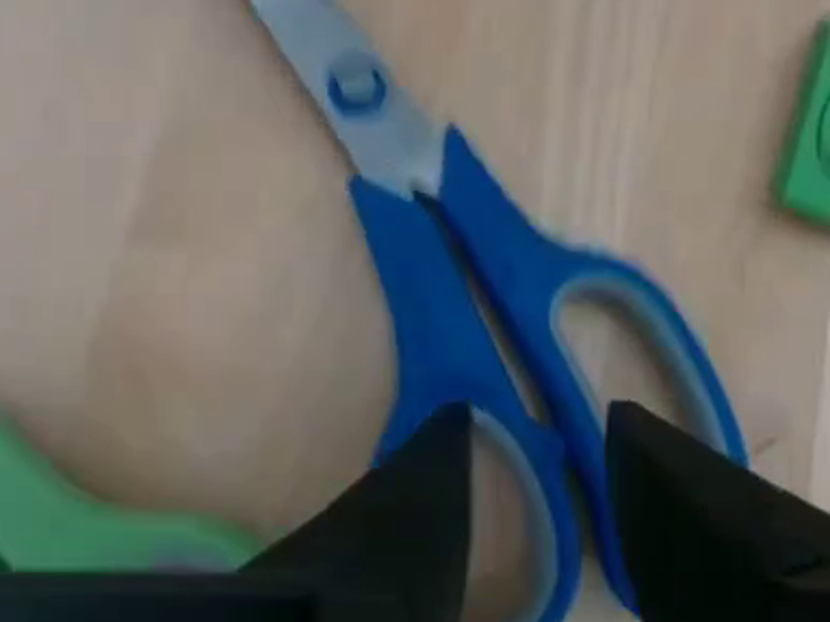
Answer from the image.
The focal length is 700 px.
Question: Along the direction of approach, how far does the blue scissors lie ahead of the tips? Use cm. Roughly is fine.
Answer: 4

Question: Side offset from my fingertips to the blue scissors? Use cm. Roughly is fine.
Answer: 2 left

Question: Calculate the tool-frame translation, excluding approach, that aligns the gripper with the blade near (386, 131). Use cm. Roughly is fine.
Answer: 3 left / 4 up

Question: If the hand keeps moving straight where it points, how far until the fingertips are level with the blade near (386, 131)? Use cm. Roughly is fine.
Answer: 4

